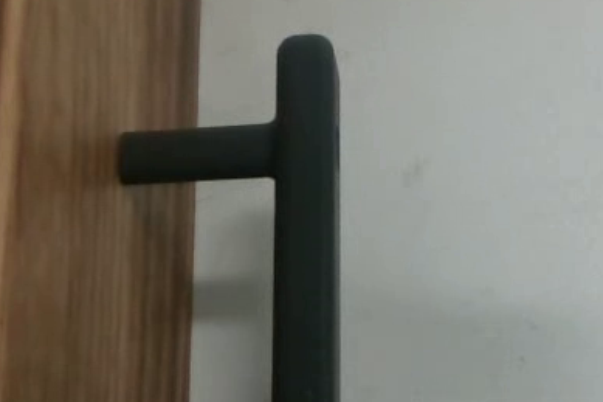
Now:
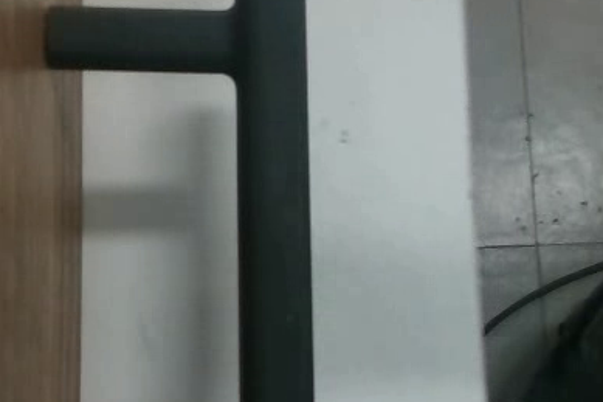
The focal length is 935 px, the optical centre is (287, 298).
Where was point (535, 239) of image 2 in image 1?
out of view
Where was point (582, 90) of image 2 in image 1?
out of view
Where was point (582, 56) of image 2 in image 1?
out of view
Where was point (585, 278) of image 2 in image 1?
out of view
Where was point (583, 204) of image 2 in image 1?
out of view
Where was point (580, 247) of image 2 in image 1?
out of view
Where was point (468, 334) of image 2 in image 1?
out of view
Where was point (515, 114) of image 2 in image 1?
out of view
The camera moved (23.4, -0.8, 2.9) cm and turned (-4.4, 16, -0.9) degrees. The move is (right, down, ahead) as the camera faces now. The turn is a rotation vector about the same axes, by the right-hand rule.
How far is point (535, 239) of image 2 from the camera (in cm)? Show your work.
In image 1: out of view, so can't triangulate
Depth by eye ≈ 99.1 cm
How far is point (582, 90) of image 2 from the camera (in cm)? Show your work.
In image 1: out of view, so can't triangulate
Depth by eye ≈ 101.7 cm
